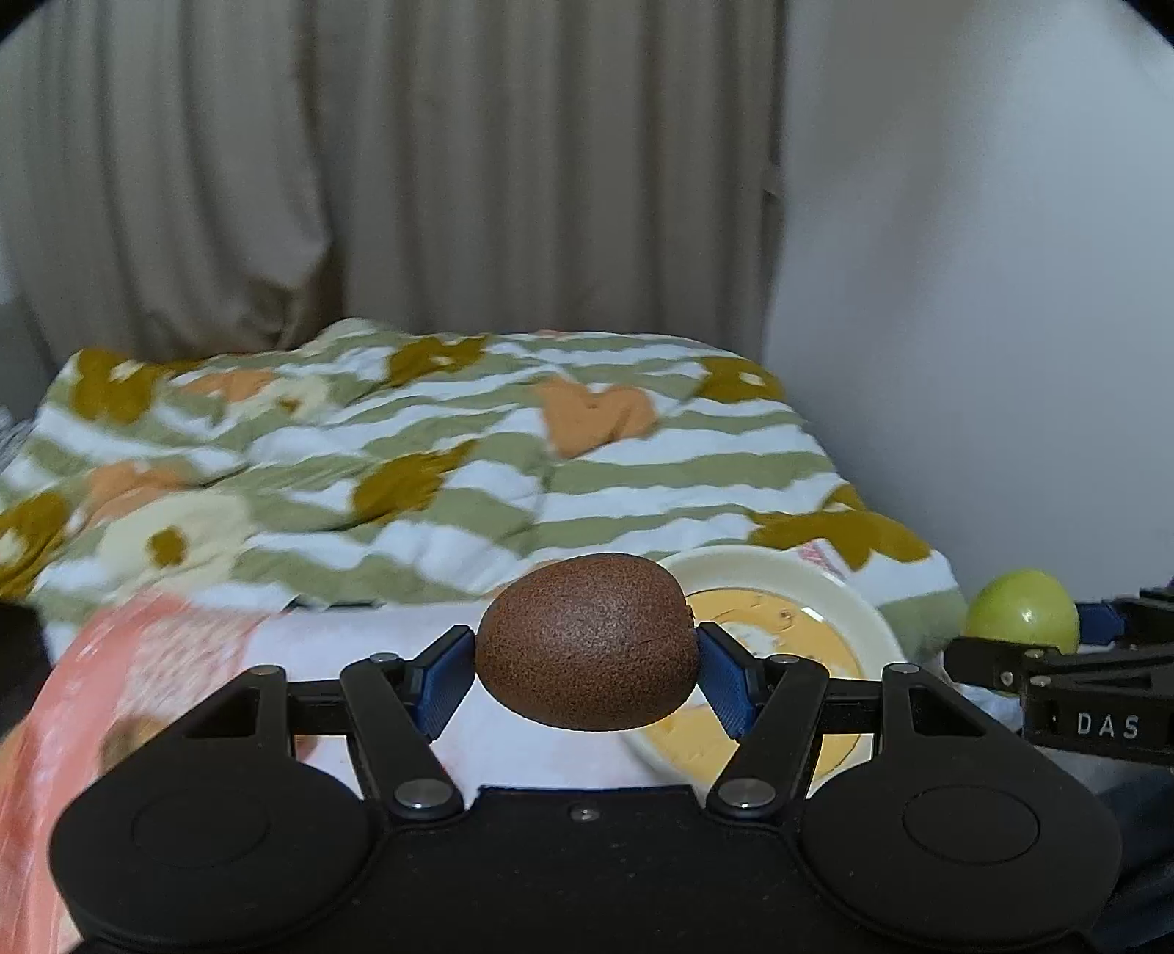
I need the width of the egg-shaped kiwi. Reply in plain English.
=> To fit around the egg-shaped kiwi, the fingers should spread 0.056 m.
Tell me: the egg-shaped kiwi or the green striped quilt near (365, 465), which is nearer the camera? Reply in plain English.
=> Of the egg-shaped kiwi and the green striped quilt, the shallower in depth is the egg-shaped kiwi.
Roughly how far is the egg-shaped kiwi near (588, 643) from the green striped quilt near (365, 465) in the actual scene? Reply in plain English.
=> The estimated distance from the green striped quilt near (365, 465) to the egg-shaped kiwi near (588, 643) is 0.760 m.
